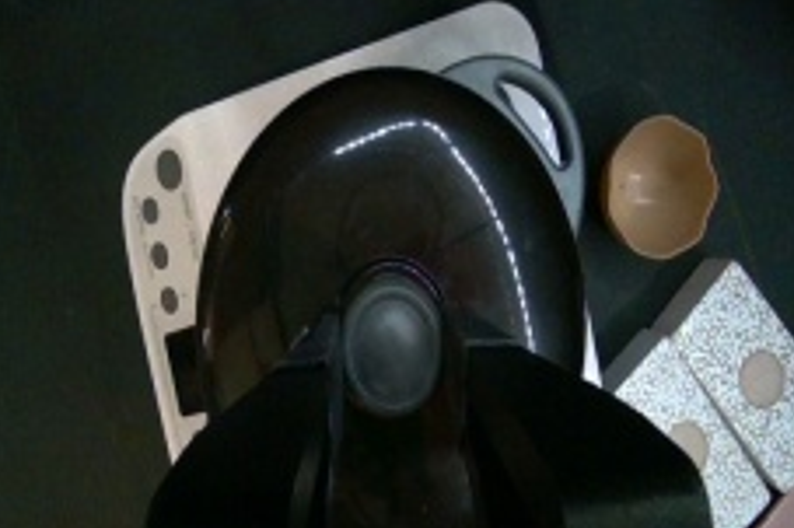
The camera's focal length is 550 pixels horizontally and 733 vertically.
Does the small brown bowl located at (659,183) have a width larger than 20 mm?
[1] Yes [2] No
1
